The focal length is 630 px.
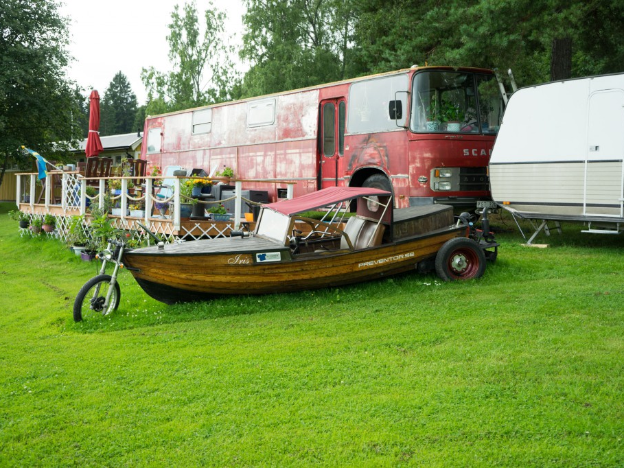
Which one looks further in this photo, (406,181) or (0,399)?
(406,181)

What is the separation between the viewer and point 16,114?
29.4 meters

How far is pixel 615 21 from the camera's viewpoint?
1358cm

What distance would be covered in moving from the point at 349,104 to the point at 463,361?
8.23 metres

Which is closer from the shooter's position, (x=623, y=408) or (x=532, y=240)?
(x=623, y=408)

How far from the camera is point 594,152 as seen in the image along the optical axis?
10044 millimetres

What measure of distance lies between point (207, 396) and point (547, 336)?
3.37 metres

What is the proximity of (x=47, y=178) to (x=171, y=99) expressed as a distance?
91.7 ft

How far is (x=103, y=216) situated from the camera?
12.3m

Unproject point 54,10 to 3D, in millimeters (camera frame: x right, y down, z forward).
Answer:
(-12286, -10663, 29915)

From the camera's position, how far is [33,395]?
5.20 m

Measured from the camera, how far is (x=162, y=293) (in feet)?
26.1

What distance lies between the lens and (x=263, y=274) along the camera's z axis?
791 centimetres

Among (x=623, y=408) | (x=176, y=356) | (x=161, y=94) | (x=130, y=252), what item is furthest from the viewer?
(x=161, y=94)

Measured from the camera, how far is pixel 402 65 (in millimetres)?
17492

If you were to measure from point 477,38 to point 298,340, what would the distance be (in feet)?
28.0

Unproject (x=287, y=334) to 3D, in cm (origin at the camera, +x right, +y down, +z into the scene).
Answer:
(-26, 107, 673)

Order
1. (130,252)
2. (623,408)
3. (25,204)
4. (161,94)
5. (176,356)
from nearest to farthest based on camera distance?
(623,408), (176,356), (130,252), (25,204), (161,94)

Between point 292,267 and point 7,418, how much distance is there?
393 cm

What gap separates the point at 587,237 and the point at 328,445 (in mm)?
9529

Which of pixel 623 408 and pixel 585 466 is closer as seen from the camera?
pixel 585 466

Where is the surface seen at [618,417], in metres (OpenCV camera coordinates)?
(2.17, 1.30, 4.49)

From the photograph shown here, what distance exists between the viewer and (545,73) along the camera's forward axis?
22.3m
